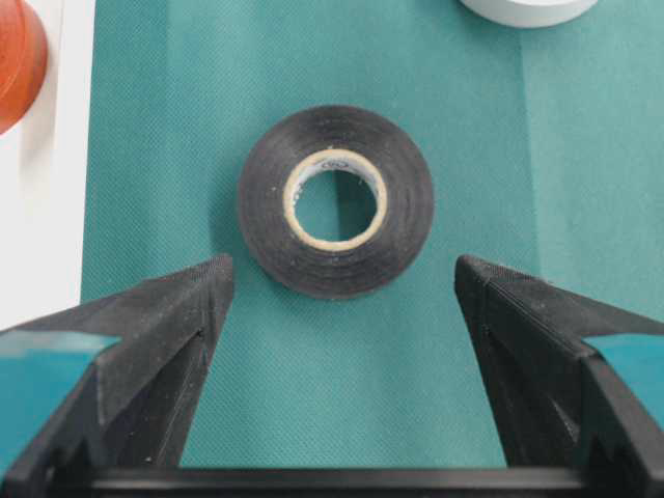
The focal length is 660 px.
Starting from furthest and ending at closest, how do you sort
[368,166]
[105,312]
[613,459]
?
[368,166]
[105,312]
[613,459]

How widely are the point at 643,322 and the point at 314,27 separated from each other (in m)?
0.194

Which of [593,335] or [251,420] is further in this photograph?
[251,420]

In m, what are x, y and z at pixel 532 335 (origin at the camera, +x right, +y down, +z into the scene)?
(0.036, 0.016, 0.114)

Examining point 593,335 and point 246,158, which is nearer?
point 593,335

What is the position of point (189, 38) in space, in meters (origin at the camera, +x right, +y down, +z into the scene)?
(-0.053, -0.082, 0.263)

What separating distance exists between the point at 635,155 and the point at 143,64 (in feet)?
0.639

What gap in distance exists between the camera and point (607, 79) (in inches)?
10.15

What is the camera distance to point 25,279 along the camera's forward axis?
247 millimetres

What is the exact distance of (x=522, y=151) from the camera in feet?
0.831

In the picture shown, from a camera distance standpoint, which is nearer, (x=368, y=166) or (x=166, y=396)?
(x=166, y=396)

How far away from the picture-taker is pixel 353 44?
262 millimetres

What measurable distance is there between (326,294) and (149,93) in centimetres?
10.8

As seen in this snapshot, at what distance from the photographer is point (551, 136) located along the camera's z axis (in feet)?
0.834

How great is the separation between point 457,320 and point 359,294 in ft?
0.136

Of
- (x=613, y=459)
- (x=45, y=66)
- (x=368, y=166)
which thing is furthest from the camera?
(x=45, y=66)

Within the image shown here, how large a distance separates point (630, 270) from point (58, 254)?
0.201 m

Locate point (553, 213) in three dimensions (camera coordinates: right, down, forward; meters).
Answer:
(0.088, -0.012, 0.249)

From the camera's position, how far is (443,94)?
25.8 centimetres

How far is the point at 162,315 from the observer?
12.5 centimetres

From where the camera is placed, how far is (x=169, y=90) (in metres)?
0.260

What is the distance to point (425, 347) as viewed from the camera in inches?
9.52

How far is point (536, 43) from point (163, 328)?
20.2 centimetres
